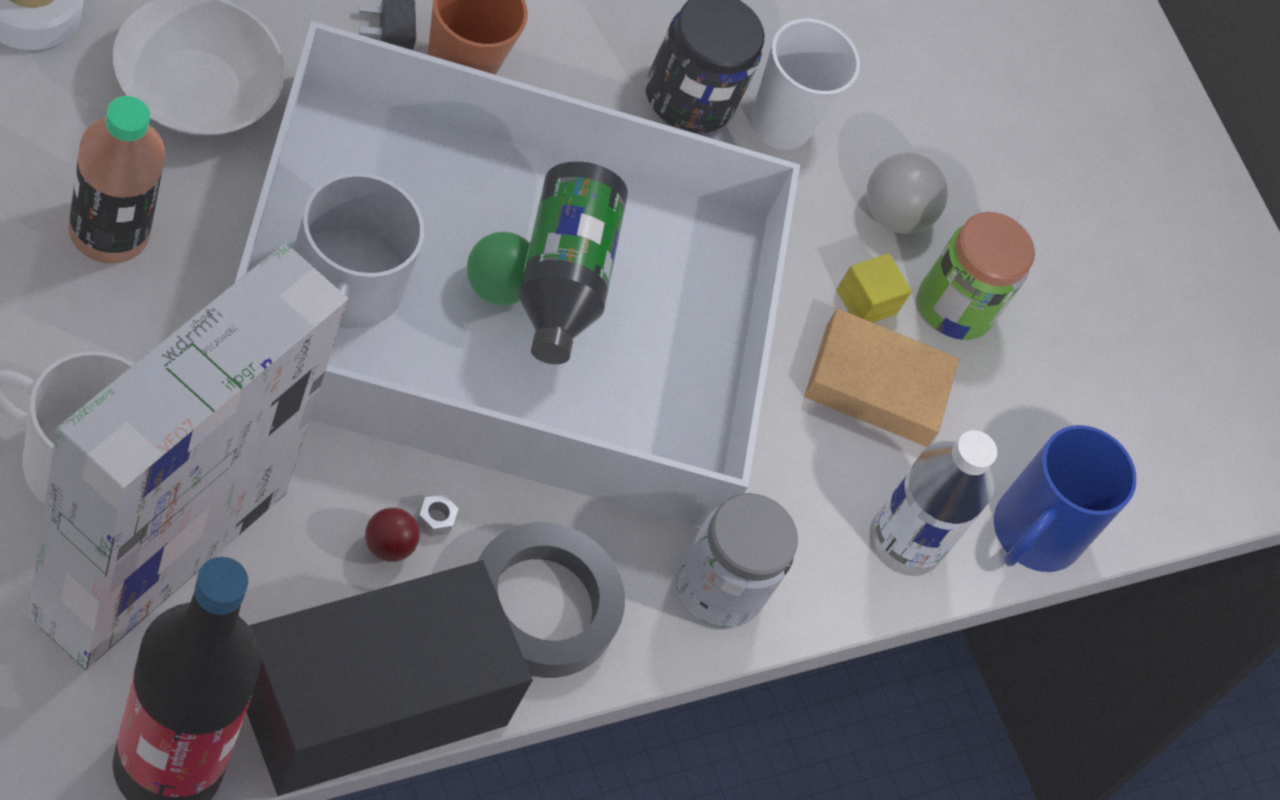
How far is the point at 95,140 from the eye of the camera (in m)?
1.936

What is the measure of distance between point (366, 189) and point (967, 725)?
1.185m

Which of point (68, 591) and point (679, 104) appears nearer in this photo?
point (68, 591)

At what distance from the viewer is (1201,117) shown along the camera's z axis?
238.6 centimetres

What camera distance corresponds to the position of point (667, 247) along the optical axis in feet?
7.113

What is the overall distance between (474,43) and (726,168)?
0.225m

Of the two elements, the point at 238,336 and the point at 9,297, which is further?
the point at 9,297

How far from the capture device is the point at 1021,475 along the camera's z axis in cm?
208.7

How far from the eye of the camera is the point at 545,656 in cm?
194.2

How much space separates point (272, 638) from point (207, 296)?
0.330 meters

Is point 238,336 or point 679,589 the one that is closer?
point 238,336

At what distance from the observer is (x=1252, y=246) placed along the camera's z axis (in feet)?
7.642

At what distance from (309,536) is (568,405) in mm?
234

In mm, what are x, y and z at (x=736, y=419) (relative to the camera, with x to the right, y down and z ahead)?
(74, 15, 2089)

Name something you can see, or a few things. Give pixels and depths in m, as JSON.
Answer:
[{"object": "ball", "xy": [392, 534], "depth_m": 1.942}, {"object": "cup", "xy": [476, 31], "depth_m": 2.193}]

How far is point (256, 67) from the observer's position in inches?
84.06

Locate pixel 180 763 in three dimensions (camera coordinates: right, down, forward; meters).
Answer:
(-0.297, 0.235, 1.753)

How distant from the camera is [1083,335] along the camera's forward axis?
223.6cm
